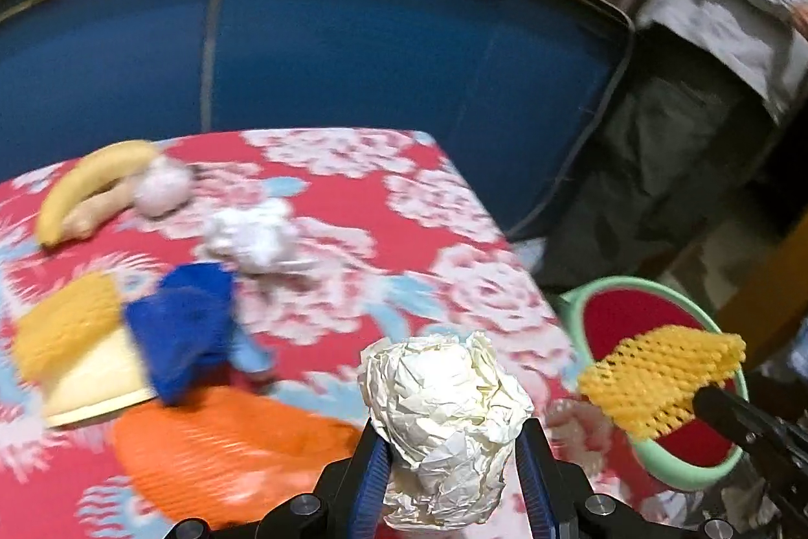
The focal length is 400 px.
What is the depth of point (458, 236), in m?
0.34
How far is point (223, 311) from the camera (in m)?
0.18
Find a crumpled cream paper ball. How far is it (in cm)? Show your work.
Position in the image: (443, 419)
Endpoints: (386, 441), (532, 414)
Span in pixels = sqrt((532 - 386)^2 + (441 - 414)^2) = 148 px
Actual span ≈ 4.0 cm
Distance from the camera = focal length * actual span / span in pixels = 400 * 4.0 / 148 = 10.8 cm
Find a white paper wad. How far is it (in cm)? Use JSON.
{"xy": [256, 238], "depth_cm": 20.7}
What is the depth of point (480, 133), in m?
0.77
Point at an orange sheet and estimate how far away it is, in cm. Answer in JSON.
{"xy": [220, 453], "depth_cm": 13.9}
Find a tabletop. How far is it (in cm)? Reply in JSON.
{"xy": [439, 217], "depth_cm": 34.4}
